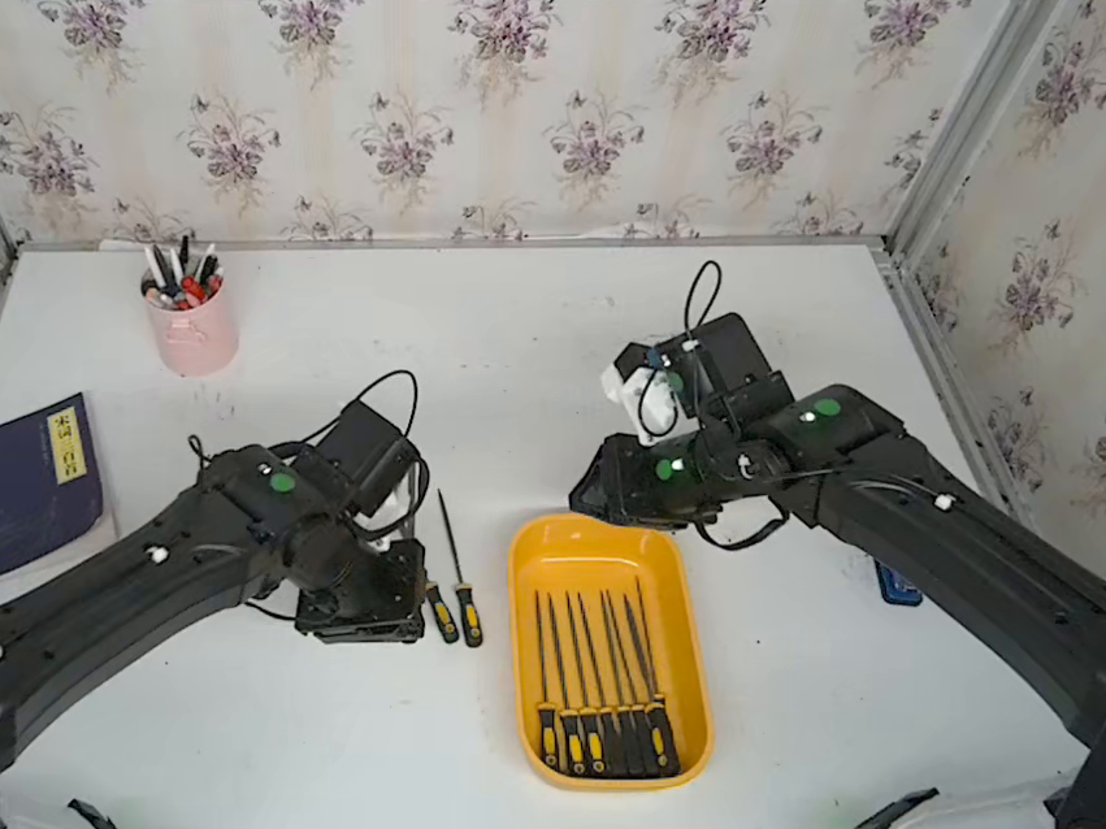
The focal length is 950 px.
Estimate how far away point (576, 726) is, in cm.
83.8
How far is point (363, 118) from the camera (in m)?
1.134
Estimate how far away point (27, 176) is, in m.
1.184
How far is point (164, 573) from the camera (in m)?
0.515
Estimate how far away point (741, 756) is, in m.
0.837
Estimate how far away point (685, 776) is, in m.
0.766
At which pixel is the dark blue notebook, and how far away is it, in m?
(35, 472), 1.002 m
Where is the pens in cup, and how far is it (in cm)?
(177, 281), 106.3 cm
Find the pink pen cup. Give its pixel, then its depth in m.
(200, 339), 1.038 m
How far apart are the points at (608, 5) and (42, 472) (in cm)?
78.7
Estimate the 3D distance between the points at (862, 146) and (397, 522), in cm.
82.3
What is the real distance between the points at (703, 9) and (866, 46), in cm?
19.7
